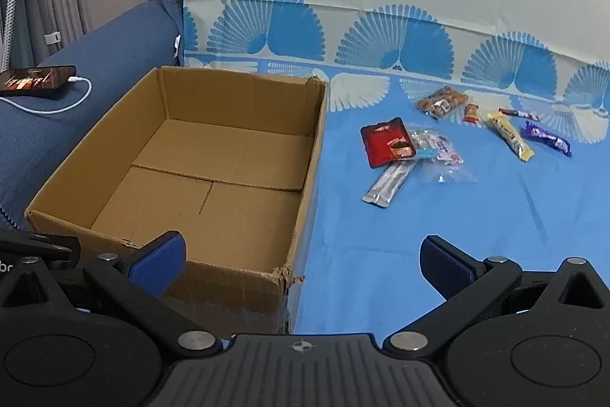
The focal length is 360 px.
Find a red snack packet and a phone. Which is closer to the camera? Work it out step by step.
Red snack packet: pixel (385, 140), depth ≈ 60.8 cm
Phone: pixel (27, 81), depth ≈ 42.6 cm
Comparison: 42.6 < 60.8
Closer to the camera: phone
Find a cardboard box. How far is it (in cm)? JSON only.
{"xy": [211, 155], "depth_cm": 54.1}
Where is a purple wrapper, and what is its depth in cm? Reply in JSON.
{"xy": [530, 131], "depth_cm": 63.6}
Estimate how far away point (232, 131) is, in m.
0.590
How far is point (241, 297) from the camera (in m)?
0.287
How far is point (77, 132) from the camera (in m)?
0.446
